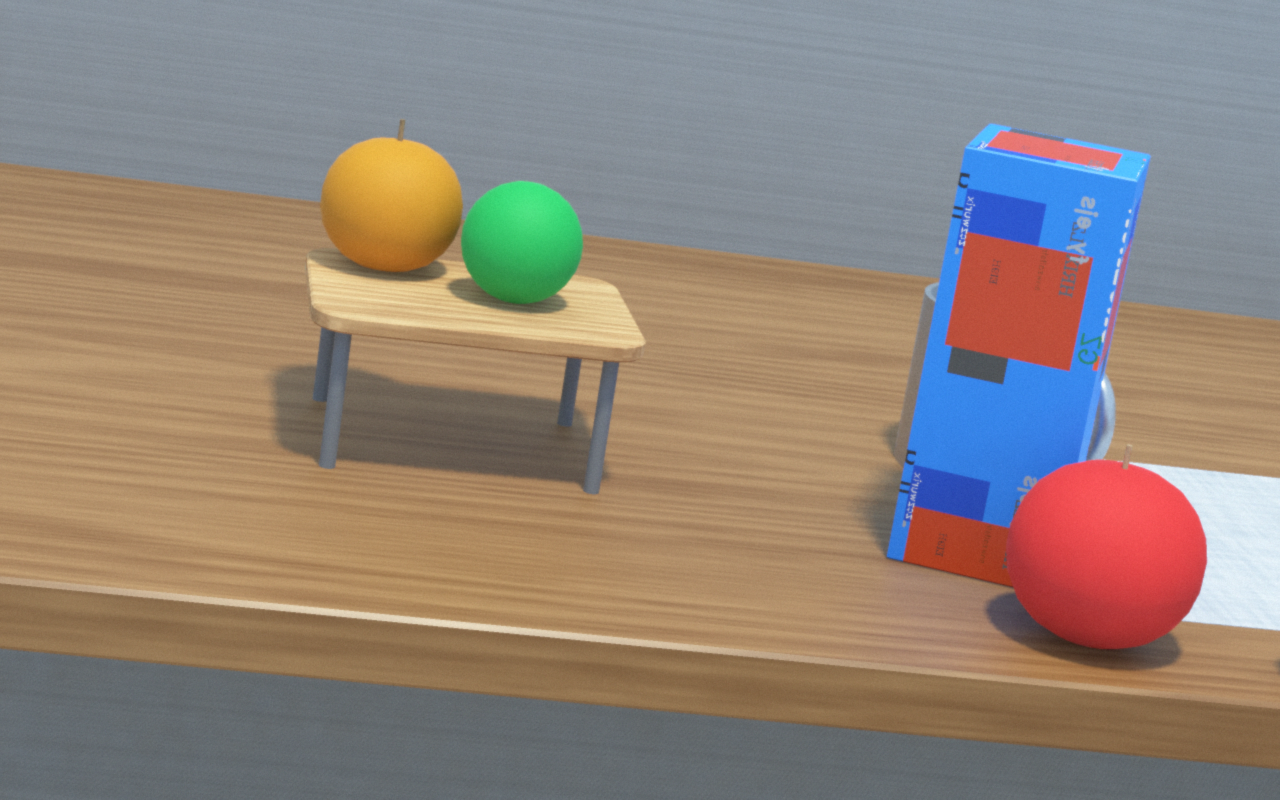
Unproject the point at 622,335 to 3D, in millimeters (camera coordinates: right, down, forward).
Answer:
(-8, -29, 1161)

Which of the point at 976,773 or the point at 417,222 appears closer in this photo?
the point at 417,222

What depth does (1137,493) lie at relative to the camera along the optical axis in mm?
1047

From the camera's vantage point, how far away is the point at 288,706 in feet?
5.777

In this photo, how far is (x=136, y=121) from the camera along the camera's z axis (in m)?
1.629

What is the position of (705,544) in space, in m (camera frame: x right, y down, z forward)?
(0.029, 0.064, 1.128)

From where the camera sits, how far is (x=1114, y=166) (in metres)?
1.102

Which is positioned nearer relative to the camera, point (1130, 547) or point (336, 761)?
point (1130, 547)

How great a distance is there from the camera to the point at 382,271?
1.207 meters

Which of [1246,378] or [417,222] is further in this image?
[1246,378]

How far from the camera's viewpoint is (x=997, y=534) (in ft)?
3.708

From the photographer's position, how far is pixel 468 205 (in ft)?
5.481

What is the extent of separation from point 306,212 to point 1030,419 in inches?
25.63

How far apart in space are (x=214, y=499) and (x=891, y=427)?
1.361 ft

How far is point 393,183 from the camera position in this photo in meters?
1.173

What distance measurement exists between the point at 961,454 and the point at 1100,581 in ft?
0.367

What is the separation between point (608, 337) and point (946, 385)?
0.507 ft
